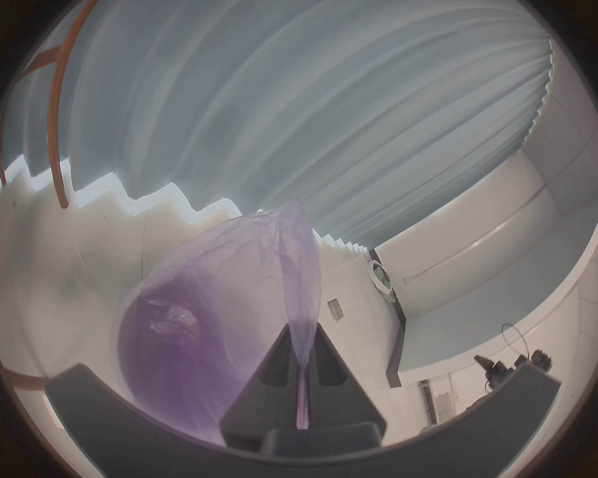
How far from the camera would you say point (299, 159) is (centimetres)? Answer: Around 47.1 cm.
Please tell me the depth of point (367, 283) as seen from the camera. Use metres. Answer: Around 1.383 m.
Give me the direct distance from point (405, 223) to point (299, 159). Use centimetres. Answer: Around 150.4 cm.
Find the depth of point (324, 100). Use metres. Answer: Around 0.353 m.
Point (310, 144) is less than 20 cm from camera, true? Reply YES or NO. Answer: NO.
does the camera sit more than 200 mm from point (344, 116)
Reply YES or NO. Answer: YES.
